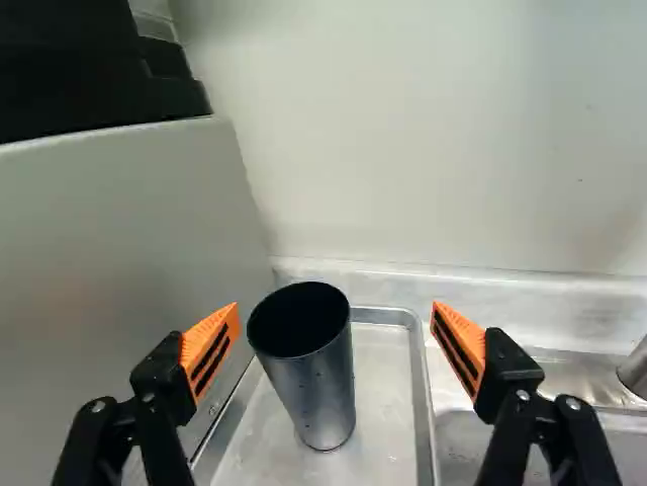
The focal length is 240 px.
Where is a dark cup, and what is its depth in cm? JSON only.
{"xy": [327, 390], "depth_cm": 20.1}
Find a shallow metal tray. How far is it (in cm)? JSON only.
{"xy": [389, 429], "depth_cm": 27.2}
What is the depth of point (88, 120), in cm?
15.9
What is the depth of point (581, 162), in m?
0.269
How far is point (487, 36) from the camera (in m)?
0.238
